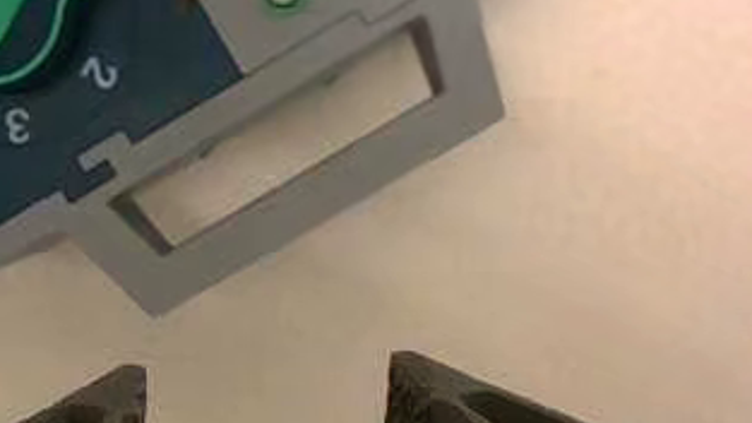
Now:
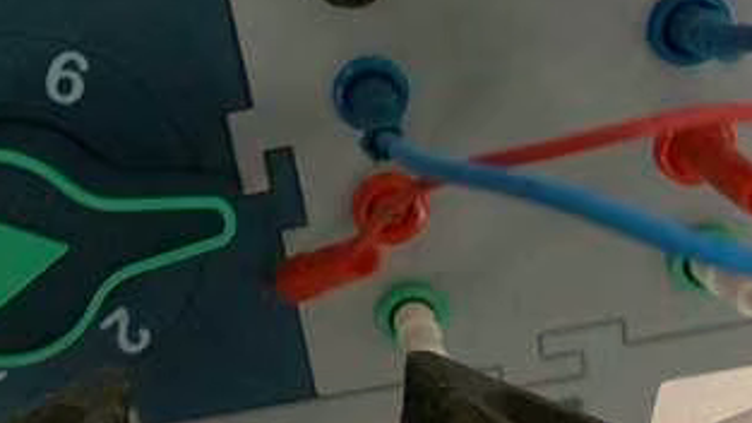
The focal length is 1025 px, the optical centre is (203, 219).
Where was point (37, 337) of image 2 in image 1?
[27, 54]
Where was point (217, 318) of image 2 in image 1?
[156, 41]
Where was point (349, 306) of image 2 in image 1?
out of view
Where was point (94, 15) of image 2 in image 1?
out of view
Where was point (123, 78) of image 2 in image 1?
out of view
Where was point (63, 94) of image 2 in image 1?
out of view
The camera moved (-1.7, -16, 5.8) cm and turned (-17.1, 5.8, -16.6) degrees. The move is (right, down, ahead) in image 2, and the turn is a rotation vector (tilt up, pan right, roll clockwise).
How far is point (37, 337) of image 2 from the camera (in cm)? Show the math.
In image 1: (27, 54)
Lens distortion: small
With the camera's turn undone = (27, 54) rotated by (17.1, -5.8, 16.6) degrees = (4, -358)
Disparity in y = -358 - 337 = -695 px
Pixels from centre = -358 - 219 = -577 px
Depth = (focal length × move down - pixels from centre × move ahead) / disparity = (1025 × (-16) - (-577) × 5.8) / (-695) = (-16400 - (-3346.6)) / (-695) = -13053.4 / (-695) = 18.8 cm
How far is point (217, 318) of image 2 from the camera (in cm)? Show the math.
In image 1: (156, 41)
Lens distortion: small
With the camera's turn undone = (156, 41) rotated by (17.1, -5.8, 16.6) degrees = (148, -324)
Disparity in y = -324 - 318 = -642 px
Pixels from centre = -324 - 219 = -543 px
Depth = (focal length × move down - pixels from centre × move ahead) / disparity = (1025 × (-16) - (-543) × 5.8) / (-642) = (-16400 - (-3149.4)) / (-642) = -13250.6 / (-642) = 20.6 cm
